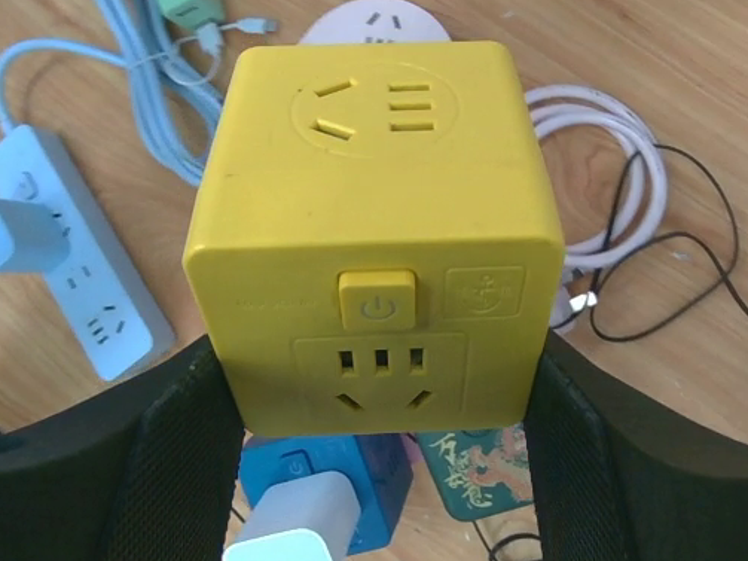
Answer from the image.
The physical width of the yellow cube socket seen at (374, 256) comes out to 5.5 cm.
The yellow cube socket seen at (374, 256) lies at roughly 9.4 cm from the camera.
